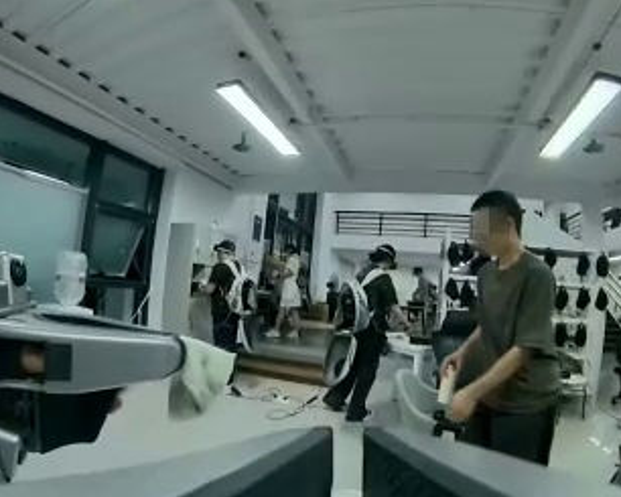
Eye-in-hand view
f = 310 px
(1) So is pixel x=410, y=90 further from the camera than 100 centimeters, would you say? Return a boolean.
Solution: true
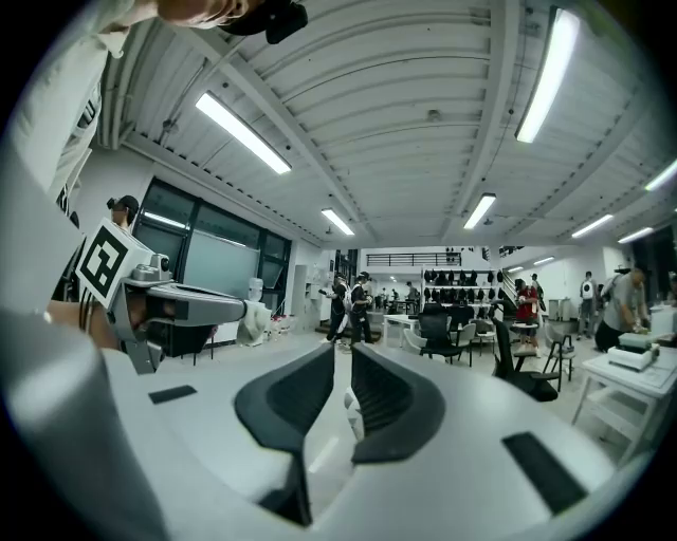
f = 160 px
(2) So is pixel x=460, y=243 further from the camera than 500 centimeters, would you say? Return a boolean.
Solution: false
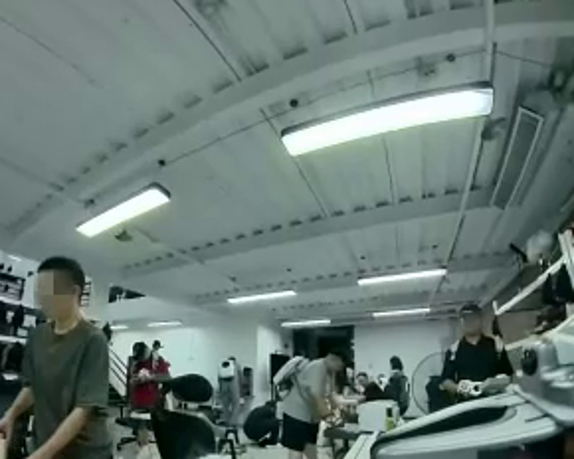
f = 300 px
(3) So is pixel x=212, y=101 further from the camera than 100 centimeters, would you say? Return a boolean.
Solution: true
